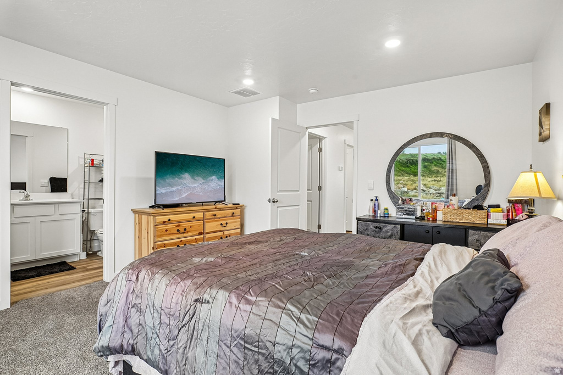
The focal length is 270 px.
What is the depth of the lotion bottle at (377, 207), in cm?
356.0
